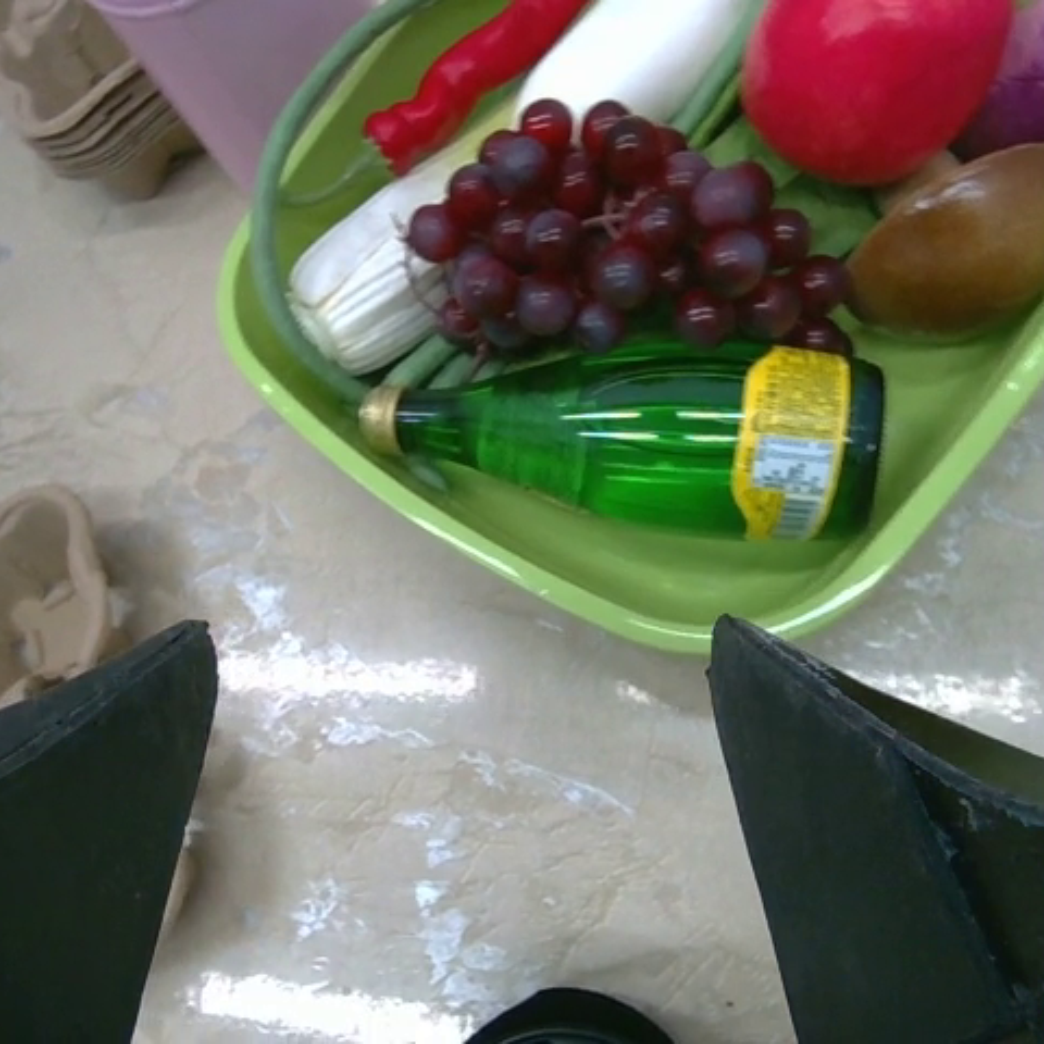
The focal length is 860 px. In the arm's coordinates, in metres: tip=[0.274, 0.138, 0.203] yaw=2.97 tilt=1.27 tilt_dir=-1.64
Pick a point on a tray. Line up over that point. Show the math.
Tray: at (625, 581)
Going straight down, the gripper lands at: (623, 764)
Error right in the picture ≈ 0.007 m
Error up in the picture ≈ 0.066 m
Picture right, in the arm's axes = (cos(yaw), sin(yaw)) = (cos(2.97), sin(2.97)) = (-0.985, 0.171)
Picture up, in the arm's axes = (-sin(yaw), cos(yaw)) = (-0.171, -0.985)
Move = error right × picture right + error up × picture up = 0.007 × (-0.985, 0.171) + 0.066 × (-0.171, -0.985) = (-0.018, -0.064) m
New position = tip + move = (0.274, 0.138) + (-0.018, -0.064) = (0.256, 0.074) m
Length of the move = √((-0.018)² + (-0.064)²) = 0.066 m
Lined up to begin with (within 0.02 m)? 0.066 ≥ 0.02, so no
